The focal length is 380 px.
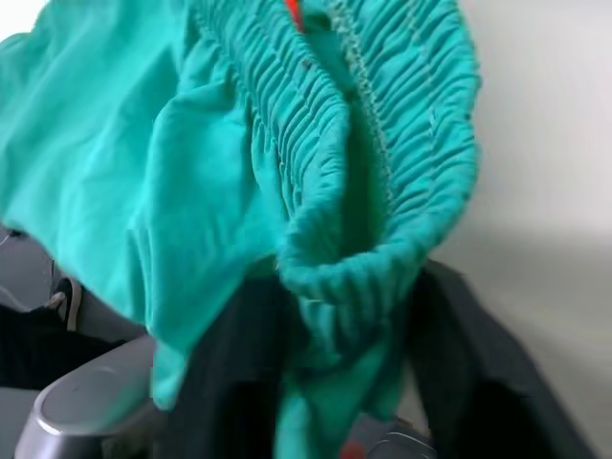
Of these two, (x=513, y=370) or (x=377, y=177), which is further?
(x=377, y=177)

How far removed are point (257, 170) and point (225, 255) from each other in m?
0.027

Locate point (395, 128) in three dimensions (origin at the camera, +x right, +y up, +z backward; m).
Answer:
(0.021, 0.023, -0.085)

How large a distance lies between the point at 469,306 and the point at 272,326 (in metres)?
0.036

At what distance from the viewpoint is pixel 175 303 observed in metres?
0.094

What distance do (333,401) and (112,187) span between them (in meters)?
0.104

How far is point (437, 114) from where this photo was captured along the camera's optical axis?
78mm

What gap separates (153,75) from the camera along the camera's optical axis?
0.145 meters

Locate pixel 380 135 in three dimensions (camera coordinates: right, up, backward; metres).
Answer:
(0.019, 0.022, -0.088)

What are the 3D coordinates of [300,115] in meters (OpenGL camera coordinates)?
(0.000, 0.030, -0.100)

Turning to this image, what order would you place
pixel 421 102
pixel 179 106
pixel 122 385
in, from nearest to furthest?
pixel 421 102 → pixel 179 106 → pixel 122 385

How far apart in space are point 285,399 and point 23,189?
17.2 centimetres

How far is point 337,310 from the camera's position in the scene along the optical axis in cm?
6.6

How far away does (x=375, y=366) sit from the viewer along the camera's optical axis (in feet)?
0.247

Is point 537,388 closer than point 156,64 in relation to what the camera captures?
Yes

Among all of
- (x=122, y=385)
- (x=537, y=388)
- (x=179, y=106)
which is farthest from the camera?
(x=122, y=385)

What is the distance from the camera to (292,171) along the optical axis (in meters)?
0.099

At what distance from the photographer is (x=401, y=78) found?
3.43 inches

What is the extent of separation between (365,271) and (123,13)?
7.38 inches

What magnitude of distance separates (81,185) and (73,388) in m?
0.238

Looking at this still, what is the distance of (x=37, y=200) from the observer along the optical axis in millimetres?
162

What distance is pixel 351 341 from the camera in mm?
72

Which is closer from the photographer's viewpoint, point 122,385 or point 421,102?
point 421,102
